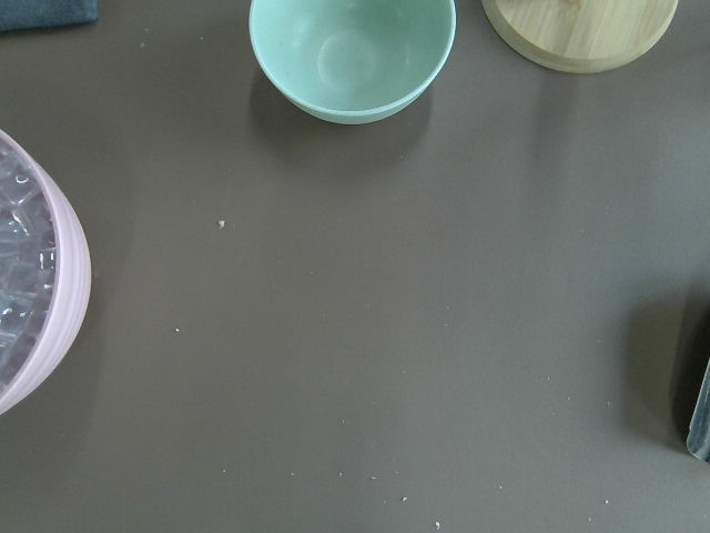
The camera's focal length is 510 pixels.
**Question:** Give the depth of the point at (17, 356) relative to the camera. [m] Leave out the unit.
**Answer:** 0.29

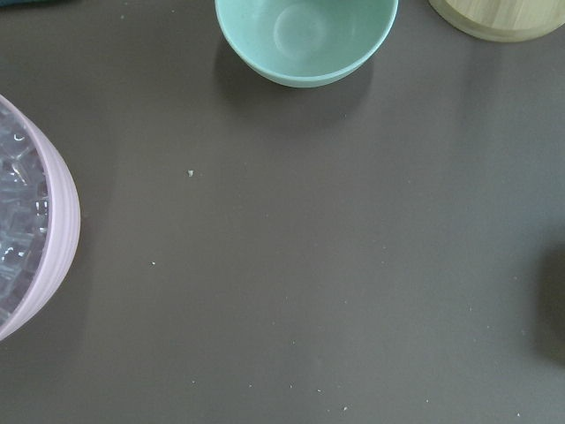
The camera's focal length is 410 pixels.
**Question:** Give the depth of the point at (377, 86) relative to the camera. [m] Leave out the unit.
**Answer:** 0.35

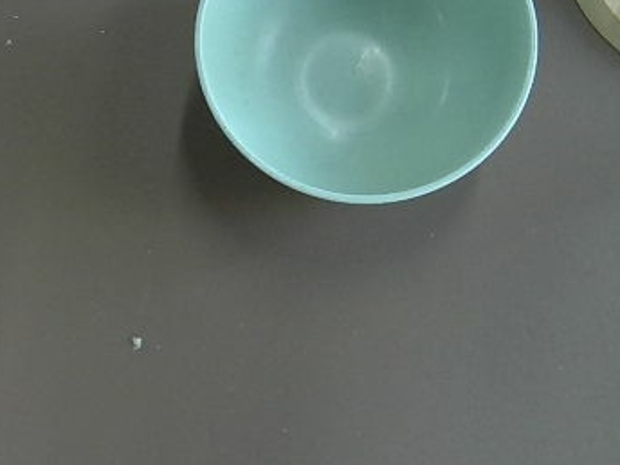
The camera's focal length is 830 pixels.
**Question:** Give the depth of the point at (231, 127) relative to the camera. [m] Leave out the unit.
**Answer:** 0.33

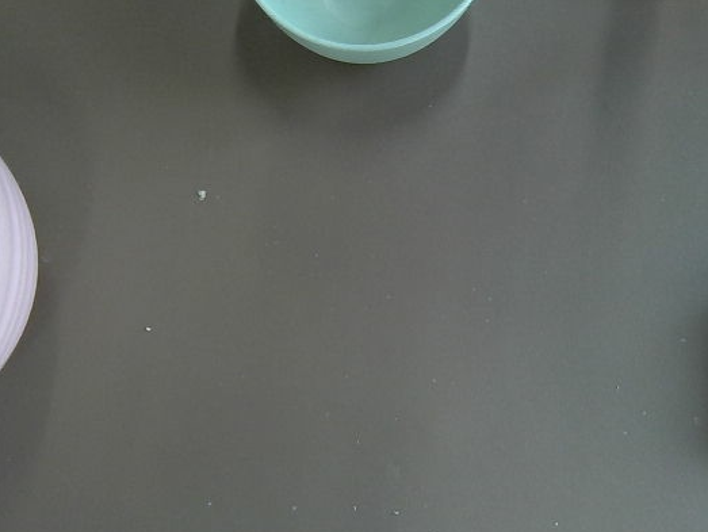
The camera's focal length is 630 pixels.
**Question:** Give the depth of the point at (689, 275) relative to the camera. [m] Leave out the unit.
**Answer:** 0.34

